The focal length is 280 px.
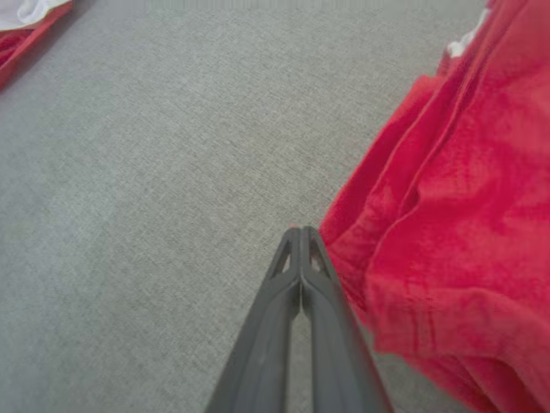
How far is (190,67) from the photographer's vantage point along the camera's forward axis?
0.653 feet

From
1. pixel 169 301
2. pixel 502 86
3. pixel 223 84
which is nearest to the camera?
pixel 502 86

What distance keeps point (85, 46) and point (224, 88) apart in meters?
0.144

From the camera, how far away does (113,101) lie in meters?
0.205

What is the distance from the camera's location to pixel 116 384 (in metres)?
0.134

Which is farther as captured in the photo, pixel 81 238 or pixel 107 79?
pixel 107 79

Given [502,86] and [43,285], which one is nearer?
[502,86]

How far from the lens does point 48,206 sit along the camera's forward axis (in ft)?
0.610

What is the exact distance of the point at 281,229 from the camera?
0.136 meters

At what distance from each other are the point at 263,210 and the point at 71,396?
13.3 cm

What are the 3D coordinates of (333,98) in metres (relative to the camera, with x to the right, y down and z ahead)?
(0.034, -0.061, 0.160)

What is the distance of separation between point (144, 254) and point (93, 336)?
0.156 ft

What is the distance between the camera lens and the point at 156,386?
0.127 m

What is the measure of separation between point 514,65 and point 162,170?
168mm

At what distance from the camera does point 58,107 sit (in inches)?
8.66

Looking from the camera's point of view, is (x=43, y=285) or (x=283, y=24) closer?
(x=43, y=285)

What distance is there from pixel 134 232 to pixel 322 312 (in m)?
0.128

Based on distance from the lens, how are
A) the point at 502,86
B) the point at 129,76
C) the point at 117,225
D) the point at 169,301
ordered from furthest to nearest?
the point at 129,76
the point at 117,225
the point at 169,301
the point at 502,86

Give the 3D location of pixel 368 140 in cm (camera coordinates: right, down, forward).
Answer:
(4.9, -3.4, 14.3)

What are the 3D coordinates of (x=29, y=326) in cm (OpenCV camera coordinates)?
(-13.6, 6.7, 16.2)

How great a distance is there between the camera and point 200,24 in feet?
0.717

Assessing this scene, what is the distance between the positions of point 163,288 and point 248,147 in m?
0.085

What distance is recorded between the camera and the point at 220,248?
0.462 ft
